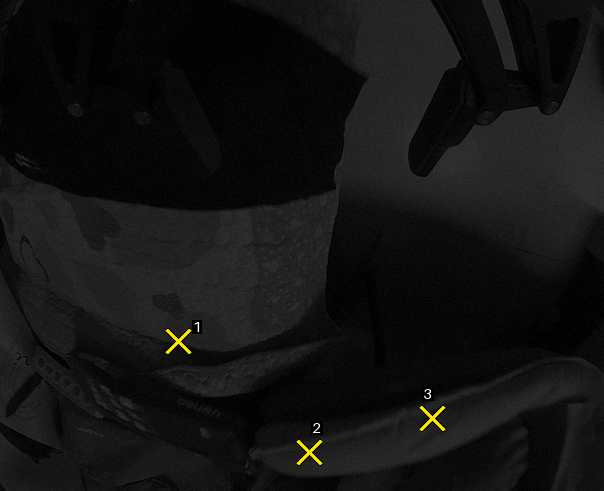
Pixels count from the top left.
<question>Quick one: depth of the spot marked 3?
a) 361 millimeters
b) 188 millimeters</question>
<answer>b</answer>
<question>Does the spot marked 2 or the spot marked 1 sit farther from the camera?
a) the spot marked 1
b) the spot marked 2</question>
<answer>a</answer>
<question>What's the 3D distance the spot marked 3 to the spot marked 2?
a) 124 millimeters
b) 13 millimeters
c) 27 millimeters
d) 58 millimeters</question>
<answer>a</answer>
